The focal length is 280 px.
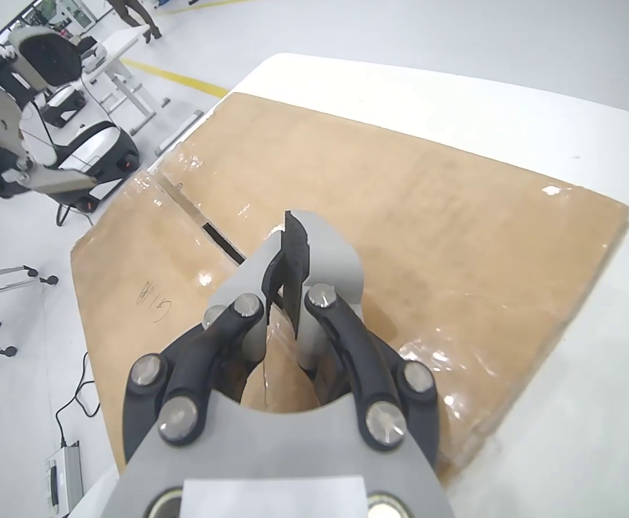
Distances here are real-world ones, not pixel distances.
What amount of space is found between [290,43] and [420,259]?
8.068 feet

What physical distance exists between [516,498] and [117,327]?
303mm

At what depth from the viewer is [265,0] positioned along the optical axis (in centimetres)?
254.2

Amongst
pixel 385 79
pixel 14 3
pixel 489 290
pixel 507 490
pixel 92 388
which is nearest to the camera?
pixel 489 290

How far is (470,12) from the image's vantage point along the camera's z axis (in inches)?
53.97

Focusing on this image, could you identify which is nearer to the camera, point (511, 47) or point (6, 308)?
point (511, 47)

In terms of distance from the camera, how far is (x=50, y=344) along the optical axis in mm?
1364

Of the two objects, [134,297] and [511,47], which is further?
[511,47]

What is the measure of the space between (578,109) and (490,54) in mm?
1302

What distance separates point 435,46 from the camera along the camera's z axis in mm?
1352

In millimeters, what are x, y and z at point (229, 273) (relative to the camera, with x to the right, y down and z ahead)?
(-52, 9, 162)

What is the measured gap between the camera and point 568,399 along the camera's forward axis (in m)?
0.212

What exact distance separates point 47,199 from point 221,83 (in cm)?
194.2

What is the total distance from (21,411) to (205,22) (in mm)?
4067

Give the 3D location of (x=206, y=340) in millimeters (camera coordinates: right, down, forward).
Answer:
(-29, 22, 73)

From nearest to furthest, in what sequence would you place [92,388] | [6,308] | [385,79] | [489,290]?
[489,290]
[385,79]
[92,388]
[6,308]

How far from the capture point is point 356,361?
71 millimetres

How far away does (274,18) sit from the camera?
2.241 metres

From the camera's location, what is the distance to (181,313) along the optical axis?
15.9 cm

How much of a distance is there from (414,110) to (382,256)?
34.8 cm

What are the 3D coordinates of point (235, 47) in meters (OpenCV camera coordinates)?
(-0.726, -1.933, 2.261)

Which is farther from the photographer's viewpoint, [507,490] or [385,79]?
[385,79]

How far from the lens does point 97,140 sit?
5.381 feet
